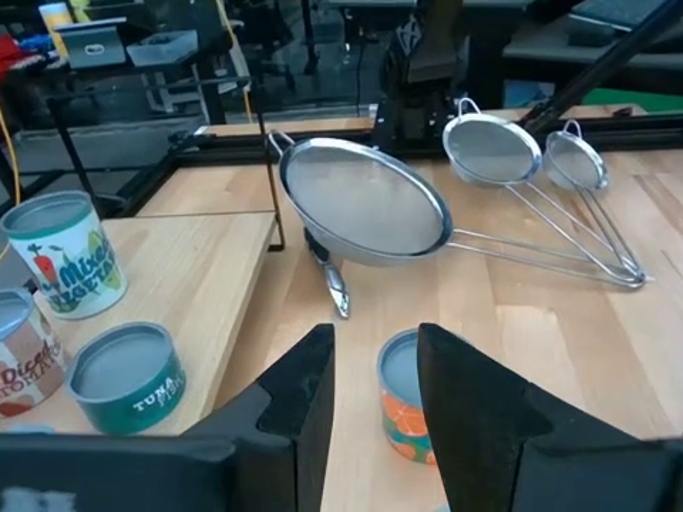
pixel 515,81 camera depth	89.6 centimeters
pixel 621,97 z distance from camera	79.0 centimeters
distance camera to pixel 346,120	77.2 centimeters
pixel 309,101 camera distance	342.8 centimeters
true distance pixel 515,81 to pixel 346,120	36.8 centimeters
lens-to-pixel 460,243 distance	47.8 centimeters
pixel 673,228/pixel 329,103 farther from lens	pixel 329,103
